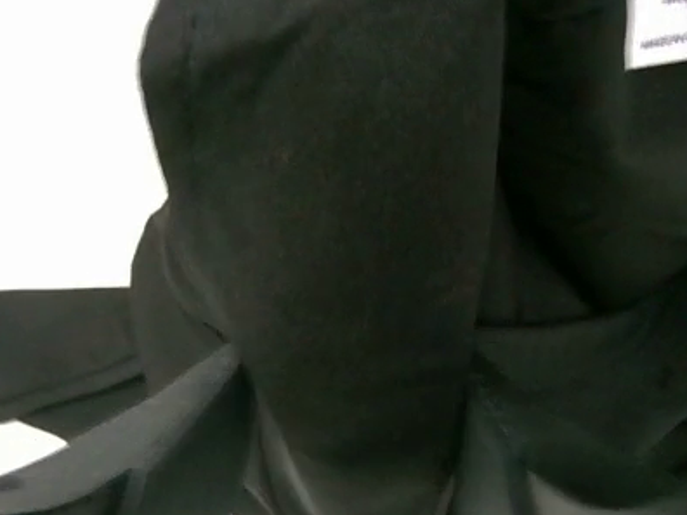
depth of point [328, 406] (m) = 0.109
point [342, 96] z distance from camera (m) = 0.079
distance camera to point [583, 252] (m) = 0.189
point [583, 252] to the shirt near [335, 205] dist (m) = 0.123
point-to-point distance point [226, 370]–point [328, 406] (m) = 0.027
